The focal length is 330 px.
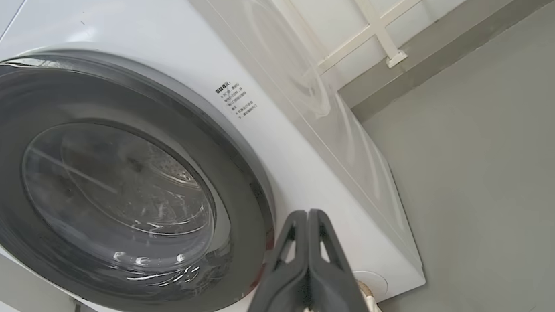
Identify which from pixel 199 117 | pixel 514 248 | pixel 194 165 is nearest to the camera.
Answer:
pixel 199 117

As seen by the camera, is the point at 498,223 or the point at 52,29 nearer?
the point at 52,29

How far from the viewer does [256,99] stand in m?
0.422

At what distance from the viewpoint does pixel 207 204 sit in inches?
21.06

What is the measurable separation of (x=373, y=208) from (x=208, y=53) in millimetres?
343

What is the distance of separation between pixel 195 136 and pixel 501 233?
0.559 metres

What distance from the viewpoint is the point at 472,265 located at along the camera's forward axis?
0.557 m

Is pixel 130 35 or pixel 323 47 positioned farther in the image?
pixel 323 47

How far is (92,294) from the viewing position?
0.610m

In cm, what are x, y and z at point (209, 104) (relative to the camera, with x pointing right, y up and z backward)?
(-8.7, 6.4, -43.0)

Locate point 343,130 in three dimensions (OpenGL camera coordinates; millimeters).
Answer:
(135, 53, -685)

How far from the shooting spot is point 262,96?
420mm

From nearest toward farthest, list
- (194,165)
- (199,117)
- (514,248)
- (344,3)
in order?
(199,117)
(194,165)
(514,248)
(344,3)

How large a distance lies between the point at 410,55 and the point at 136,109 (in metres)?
1.123

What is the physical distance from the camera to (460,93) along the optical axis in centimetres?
98.5

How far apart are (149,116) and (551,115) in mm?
801

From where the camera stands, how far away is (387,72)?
1270mm

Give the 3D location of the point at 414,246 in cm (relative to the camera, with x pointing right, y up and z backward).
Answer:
(27.4, -18.3, -63.3)

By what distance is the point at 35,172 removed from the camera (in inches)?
20.75

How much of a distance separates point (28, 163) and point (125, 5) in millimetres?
299

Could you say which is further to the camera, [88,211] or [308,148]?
[88,211]

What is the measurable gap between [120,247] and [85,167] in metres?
0.193

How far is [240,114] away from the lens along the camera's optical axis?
43.4 cm
